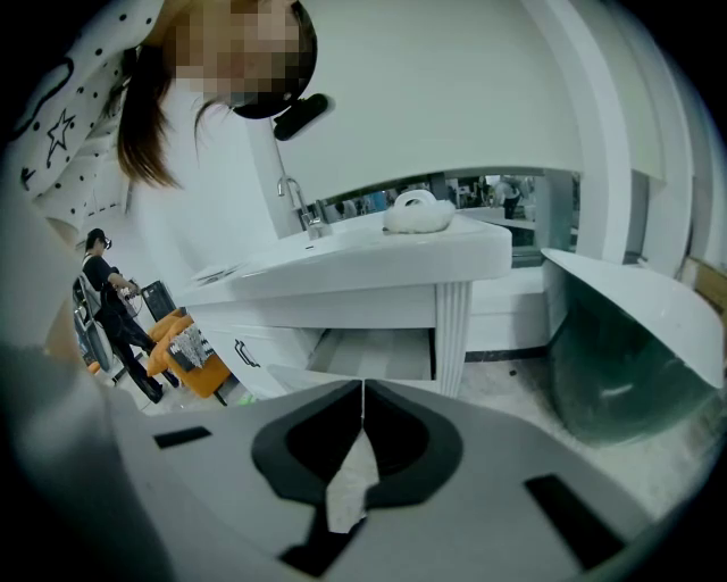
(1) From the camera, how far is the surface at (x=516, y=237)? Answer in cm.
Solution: 109.4
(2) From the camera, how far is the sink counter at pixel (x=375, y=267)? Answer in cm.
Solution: 18.3
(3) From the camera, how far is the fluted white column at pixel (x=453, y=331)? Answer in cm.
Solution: 24.0
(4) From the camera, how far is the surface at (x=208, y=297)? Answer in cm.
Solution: 33.5
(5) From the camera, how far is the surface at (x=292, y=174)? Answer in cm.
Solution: 77.4
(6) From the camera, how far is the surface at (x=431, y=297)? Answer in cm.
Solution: 22.5
